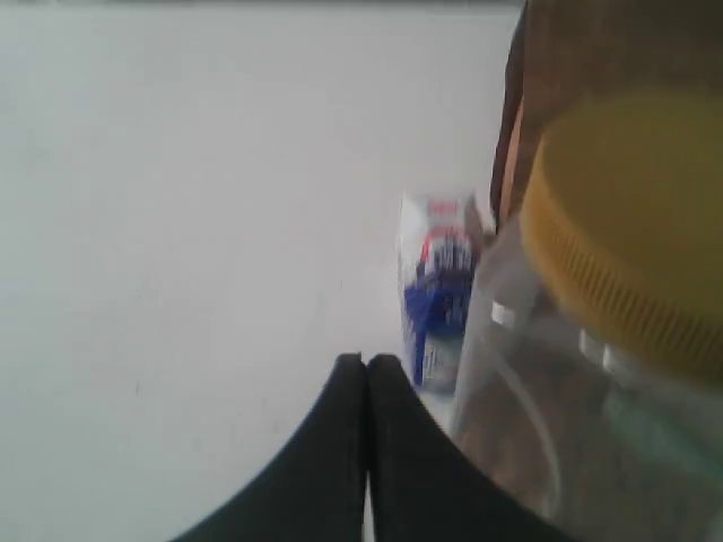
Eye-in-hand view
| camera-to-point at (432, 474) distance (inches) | 2.9 |
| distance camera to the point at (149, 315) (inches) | 12.7 |
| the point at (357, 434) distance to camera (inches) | 3.3 |
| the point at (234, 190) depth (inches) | 16.3 |
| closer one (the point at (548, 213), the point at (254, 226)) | point at (548, 213) |
